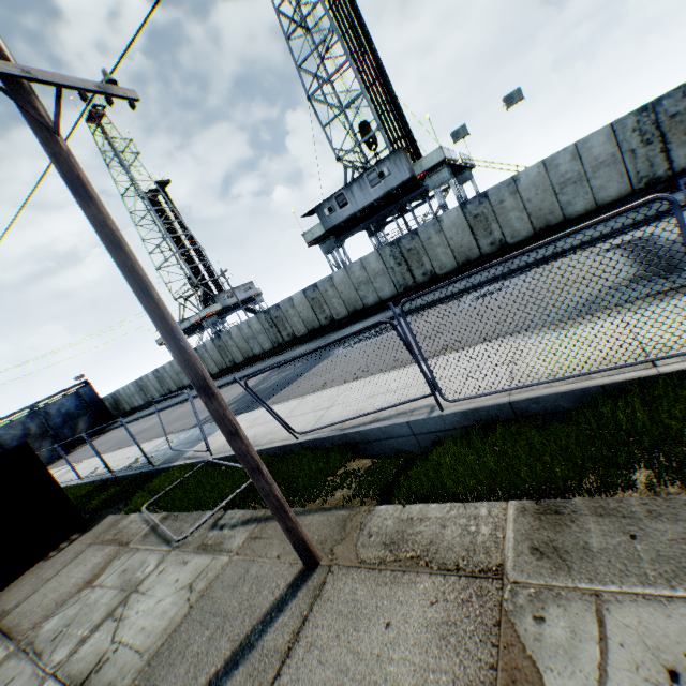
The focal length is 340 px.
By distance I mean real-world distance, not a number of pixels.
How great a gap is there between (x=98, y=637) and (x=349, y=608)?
4.31 m

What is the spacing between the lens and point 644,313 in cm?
601

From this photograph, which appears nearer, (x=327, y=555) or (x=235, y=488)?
(x=327, y=555)

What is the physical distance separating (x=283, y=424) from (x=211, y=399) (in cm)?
458

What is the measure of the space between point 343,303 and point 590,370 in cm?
1771

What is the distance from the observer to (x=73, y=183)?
3371mm

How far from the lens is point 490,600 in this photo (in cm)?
293

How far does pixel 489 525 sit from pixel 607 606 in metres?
1.16

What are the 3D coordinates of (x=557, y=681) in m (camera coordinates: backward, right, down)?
(-2.28, 1.43, 2.24)

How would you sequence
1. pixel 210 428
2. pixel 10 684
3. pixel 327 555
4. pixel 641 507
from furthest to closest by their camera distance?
pixel 210 428
pixel 10 684
pixel 327 555
pixel 641 507

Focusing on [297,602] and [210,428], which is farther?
[210,428]

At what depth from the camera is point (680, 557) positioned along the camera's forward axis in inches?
101

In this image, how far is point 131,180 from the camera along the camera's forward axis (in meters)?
47.0

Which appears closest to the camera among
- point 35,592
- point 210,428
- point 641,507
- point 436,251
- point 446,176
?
point 641,507

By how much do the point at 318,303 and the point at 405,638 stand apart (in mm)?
20669

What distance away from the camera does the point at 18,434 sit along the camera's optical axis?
34375 millimetres

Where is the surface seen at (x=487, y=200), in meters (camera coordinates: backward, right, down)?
(-16.30, 6.85, -6.75)

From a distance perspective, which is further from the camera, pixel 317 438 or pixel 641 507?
pixel 317 438

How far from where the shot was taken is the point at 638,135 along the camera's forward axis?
13.2 metres

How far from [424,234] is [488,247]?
3.24 m

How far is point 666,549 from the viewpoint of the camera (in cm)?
266

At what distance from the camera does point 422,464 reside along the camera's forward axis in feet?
17.7

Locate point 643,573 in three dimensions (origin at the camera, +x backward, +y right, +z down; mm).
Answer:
(-2586, 2267, 1741)
